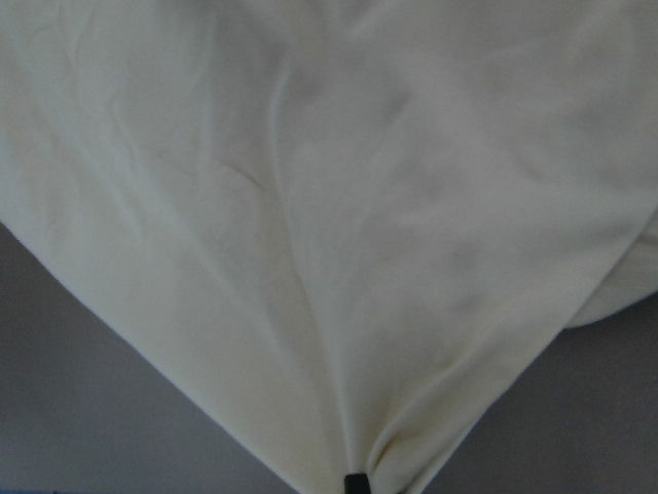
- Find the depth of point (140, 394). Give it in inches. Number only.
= 11.5
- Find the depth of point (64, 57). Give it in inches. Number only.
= 9.3
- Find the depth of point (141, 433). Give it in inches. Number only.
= 12.1
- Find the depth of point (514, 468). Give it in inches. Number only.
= 8.3
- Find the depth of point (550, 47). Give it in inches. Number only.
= 6.2
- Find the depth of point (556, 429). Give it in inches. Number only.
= 7.8
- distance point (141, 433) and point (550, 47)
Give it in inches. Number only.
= 12.2
